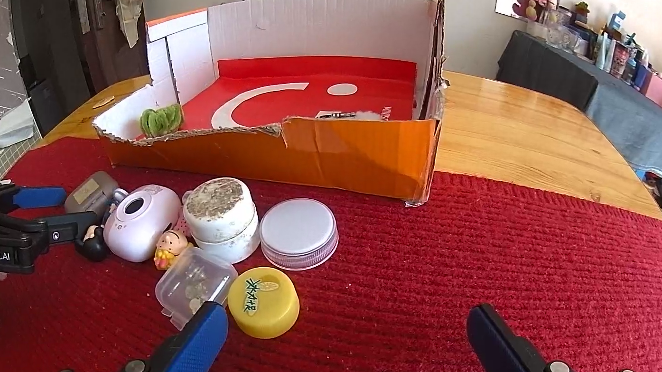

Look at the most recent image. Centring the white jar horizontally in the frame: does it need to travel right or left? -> right
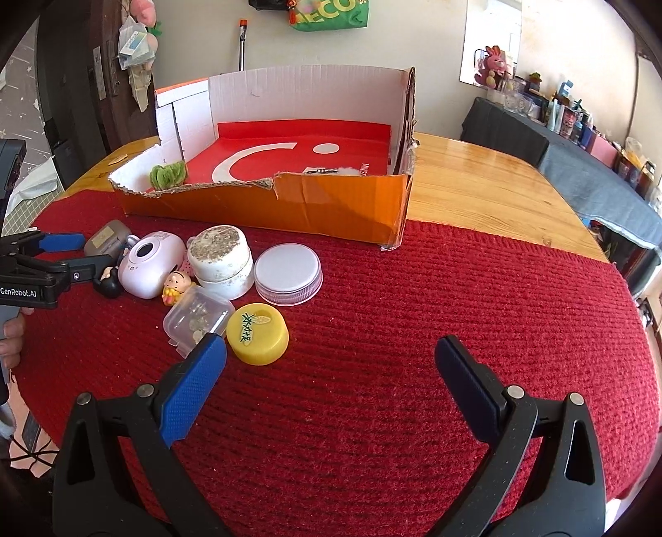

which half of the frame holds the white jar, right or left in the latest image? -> left
